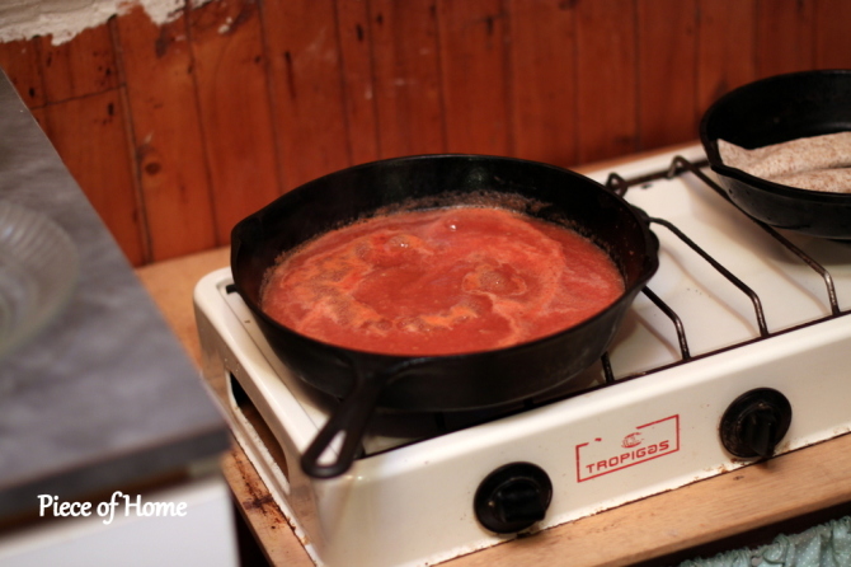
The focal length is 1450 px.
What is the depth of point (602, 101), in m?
1.317
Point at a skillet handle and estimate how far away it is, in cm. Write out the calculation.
Position in the image: (346, 427)
Edge pixels: (314, 477), (380, 371)
Size in pixels = sqrt((380 - 314)**2 + (477 - 371)**2) = 125 px
Actual size ~ 6.7 cm
Distance from the camera = focal length * actual size / size in pixels = 1450 * 6.7 / 125 = 77.7 cm
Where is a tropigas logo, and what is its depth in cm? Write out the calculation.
Position in the image: (628, 448)
Edge pixels: (577, 467), (678, 430)
Size in pixels = sqrt((678 - 577)**2 + (467 - 430)**2) = 108 px
Actual size ~ 6.8 cm
Distance from the camera = focal length * actual size / size in pixels = 1450 * 6.8 / 108 = 91.3 cm
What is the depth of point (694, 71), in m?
1.331
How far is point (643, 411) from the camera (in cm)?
90.9
